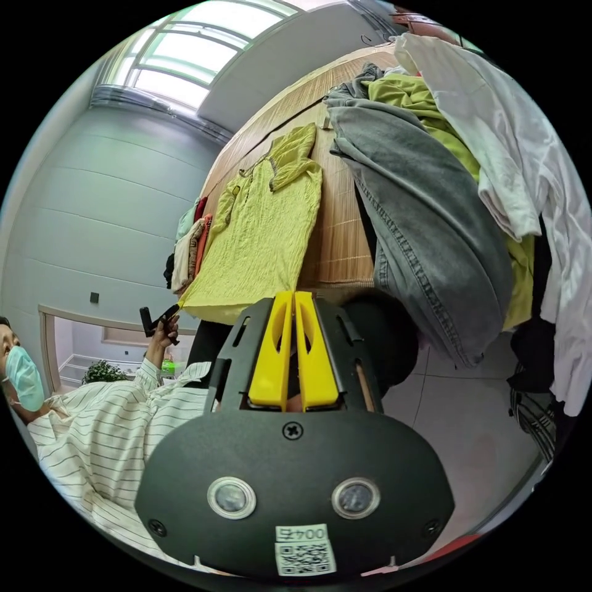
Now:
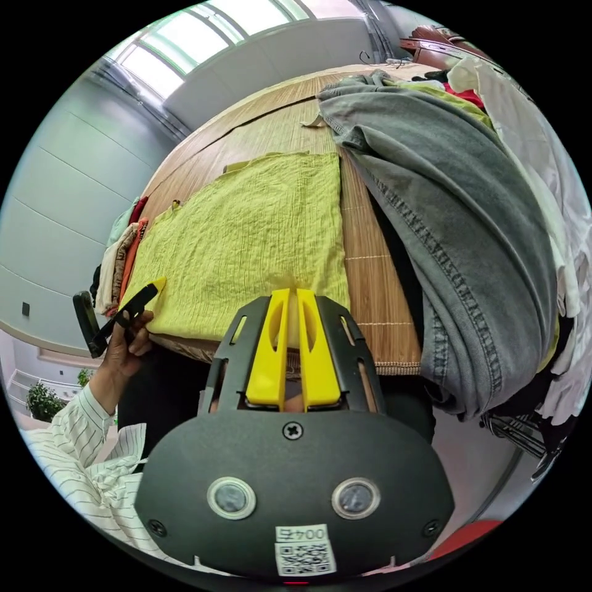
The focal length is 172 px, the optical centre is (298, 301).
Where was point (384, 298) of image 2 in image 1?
[357, 246]
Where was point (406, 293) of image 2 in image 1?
[369, 241]
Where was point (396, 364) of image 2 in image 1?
[362, 283]
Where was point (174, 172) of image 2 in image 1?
[227, 174]
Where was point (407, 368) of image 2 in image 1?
[368, 286]
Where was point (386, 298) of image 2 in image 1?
[358, 246]
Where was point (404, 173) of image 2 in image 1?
[359, 168]
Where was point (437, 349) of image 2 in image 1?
[382, 271]
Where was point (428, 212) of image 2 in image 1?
[373, 189]
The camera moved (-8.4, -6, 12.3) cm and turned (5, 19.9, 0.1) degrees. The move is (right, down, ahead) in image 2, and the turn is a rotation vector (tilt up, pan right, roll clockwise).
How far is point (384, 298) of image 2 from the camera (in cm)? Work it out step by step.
In image 1: (357, 246)
Lens distortion: too large to triangulate
Estimated depth ≈ 15.5 cm
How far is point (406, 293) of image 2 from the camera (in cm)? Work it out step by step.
In image 1: (369, 241)
Lens distortion: too large to triangulate
Estimated depth ≈ 14.4 cm
